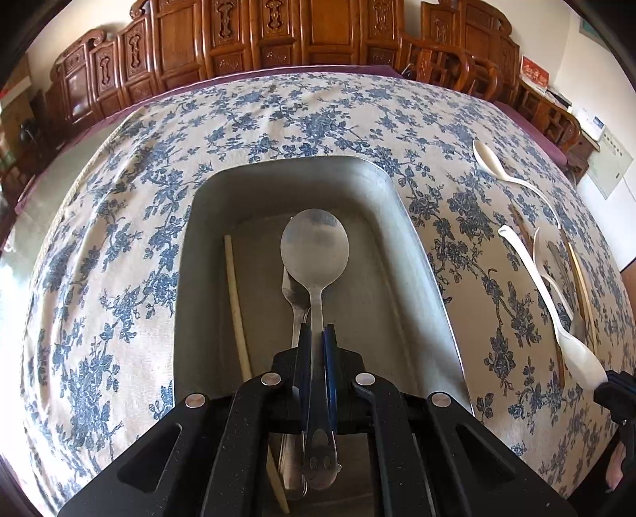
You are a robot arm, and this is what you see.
Given 20 centimetres, is the point at <253, 302> nearer the camera than that?
yep

Give a pixel on a grey metal tray, and its distance along the optical axis in centimetres.
<402, 255>, 13.9 centimetres

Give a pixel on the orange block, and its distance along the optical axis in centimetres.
no orange block visible

The point at <389, 214> closer than the point at <470, 129>?
yep

Locate the blue-flowered cloth with one point.
<119, 247>

